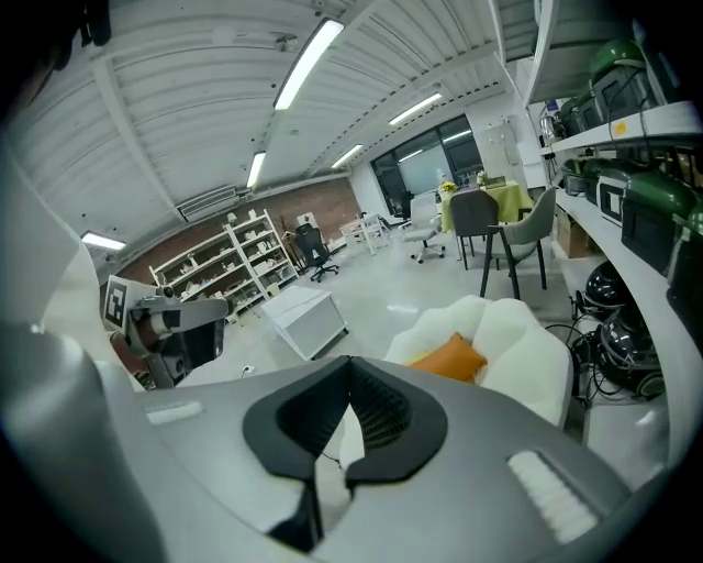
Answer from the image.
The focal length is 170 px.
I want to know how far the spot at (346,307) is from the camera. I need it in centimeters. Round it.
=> 196 cm
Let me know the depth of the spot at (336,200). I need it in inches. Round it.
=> 209 in
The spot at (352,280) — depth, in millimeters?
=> 2655 mm
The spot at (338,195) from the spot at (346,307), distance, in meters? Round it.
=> 4.61 m
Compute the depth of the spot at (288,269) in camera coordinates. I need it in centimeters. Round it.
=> 418 cm
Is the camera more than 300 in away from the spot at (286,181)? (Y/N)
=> N
